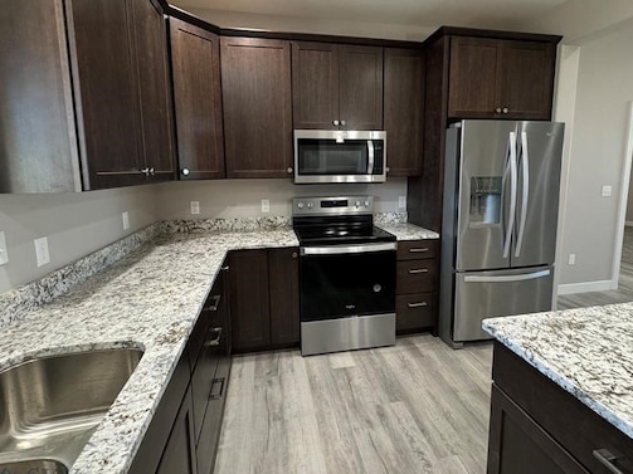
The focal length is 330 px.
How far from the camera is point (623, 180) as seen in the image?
3367 mm

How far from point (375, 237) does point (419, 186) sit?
2.28 ft

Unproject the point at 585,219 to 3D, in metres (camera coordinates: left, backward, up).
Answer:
(-2.90, -3.44, 0.20)

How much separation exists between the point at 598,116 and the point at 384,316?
3.07 meters

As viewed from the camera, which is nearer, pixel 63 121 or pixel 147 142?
pixel 63 121

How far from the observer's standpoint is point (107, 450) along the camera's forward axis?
654 mm

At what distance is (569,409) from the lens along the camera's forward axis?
81 centimetres

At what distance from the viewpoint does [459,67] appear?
7.64 feet

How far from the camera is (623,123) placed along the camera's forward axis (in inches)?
129

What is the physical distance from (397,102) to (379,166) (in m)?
0.56

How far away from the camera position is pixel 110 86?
48.0 inches

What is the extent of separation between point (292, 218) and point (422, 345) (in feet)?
4.90

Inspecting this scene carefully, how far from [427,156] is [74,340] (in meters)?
2.51

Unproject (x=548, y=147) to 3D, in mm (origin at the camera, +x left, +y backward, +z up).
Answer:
(-1753, -2385, 682)

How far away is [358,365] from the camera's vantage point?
8.09ft

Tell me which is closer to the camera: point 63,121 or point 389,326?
point 63,121

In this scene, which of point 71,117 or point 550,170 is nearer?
point 71,117

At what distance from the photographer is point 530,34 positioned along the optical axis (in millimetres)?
2331

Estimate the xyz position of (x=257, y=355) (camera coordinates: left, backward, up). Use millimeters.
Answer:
(439, -2620, -881)

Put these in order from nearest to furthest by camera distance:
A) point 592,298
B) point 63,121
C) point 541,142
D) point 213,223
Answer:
point 63,121 → point 541,142 → point 213,223 → point 592,298

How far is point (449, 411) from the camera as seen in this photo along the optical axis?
199 centimetres

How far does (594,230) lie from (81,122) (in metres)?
4.48

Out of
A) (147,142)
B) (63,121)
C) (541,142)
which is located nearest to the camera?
(63,121)
